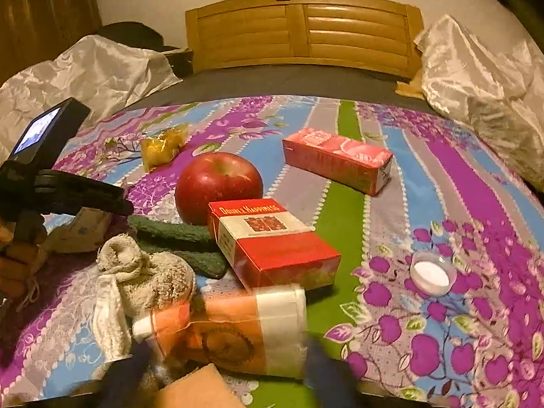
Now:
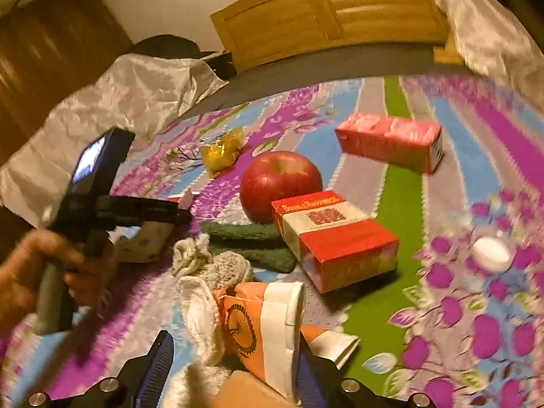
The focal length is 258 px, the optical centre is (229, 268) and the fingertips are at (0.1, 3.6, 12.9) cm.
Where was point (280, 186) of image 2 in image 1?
[219, 188]
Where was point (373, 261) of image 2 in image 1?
[311, 274]
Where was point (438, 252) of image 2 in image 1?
[377, 272]
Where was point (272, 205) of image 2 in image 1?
[209, 206]
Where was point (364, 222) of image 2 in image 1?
[305, 234]
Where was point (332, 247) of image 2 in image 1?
[271, 256]
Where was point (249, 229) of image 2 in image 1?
[180, 229]
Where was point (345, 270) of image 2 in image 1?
[282, 281]
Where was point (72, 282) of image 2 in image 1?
out of view
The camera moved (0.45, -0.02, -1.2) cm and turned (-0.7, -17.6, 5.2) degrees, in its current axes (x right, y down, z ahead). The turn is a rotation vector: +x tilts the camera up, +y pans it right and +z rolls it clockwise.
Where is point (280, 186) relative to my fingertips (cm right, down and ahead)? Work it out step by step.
Same point in image 1: (219, 188)
Lens distortion: too large to triangulate
Depth by eye ≈ 20.2 cm
Right of the camera ≈ 4.2 cm
Down from the camera ≈ -6.8 cm
Offset = (right, down, depth) − fingertips = (4.2, -6.8, 20.2) − (0.1, 3.6, 12.9) = (4.1, -10.4, 7.3) cm
Between the fingers? no
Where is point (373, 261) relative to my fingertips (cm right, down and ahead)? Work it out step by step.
Same point in image 1: (311, 274)
Lens distortion: too large to triangulate
Depth by eye ≈ 13.4 cm
Right of the camera ≈ 8.4 cm
Down from the camera ≈ -0.4 cm
Offset = (right, down, depth) − fingertips = (8.4, -0.4, 13.4) − (0.1, 3.6, 12.9) = (8.3, -4.0, 0.5) cm
Between the fingers? no
